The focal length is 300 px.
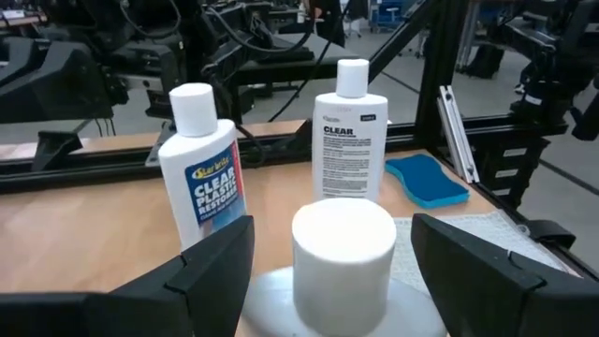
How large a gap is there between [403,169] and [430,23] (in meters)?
0.208

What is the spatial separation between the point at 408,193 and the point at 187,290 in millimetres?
358

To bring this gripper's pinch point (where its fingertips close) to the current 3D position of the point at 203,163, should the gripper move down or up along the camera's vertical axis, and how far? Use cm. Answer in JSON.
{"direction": "up", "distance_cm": 2.5}

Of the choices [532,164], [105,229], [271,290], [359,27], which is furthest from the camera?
[359,27]

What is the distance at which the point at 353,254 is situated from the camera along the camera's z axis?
0.232 feet

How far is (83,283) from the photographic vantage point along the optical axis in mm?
280

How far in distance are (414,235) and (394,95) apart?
3.233 meters

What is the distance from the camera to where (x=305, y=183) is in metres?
0.420

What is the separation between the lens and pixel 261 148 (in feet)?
1.489

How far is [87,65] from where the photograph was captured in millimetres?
227

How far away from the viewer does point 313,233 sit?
0.076 meters

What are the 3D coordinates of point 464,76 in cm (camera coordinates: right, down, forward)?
(195.3, -114.9, 361.1)

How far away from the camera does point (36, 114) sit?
0.695ft

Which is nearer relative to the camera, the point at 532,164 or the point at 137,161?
the point at 137,161

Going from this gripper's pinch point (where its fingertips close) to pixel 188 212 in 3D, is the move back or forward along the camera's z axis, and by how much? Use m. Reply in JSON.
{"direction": "forward", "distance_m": 0.097}

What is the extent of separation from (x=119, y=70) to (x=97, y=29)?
38 millimetres

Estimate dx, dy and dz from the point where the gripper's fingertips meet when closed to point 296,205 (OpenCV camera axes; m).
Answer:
(-0.017, 0.023, 0.268)

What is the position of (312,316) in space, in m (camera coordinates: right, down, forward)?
(0.003, 0.039, 0.082)

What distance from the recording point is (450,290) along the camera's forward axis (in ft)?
0.269

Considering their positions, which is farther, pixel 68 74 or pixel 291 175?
pixel 291 175

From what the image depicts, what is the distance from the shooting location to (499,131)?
51.2 cm

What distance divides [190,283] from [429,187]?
37.0 centimetres

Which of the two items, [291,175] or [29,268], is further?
[291,175]

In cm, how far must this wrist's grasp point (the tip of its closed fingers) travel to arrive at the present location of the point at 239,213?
15.0

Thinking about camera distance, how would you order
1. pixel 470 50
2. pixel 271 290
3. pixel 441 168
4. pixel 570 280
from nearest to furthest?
pixel 570 280 < pixel 271 290 < pixel 441 168 < pixel 470 50

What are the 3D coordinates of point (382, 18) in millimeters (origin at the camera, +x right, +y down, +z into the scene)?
(1262, -2414, 4730)

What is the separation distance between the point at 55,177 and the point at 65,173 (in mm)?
12
